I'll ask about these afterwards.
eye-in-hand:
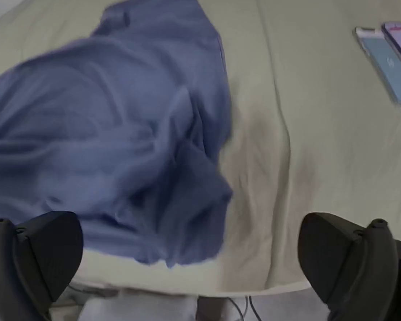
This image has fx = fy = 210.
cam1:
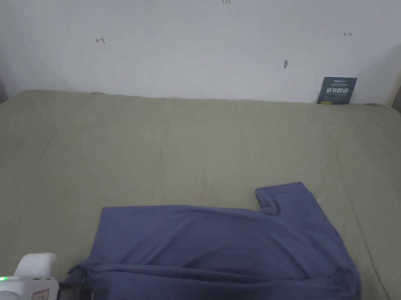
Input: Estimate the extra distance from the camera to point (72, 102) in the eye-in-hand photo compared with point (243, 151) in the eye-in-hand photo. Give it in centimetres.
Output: 4.3
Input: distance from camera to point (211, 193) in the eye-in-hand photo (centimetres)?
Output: 17.7
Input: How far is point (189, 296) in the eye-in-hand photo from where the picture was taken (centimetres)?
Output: 16.8
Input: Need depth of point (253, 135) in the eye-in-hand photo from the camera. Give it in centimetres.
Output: 20.2
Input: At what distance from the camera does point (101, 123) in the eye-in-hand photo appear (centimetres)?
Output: 22.2
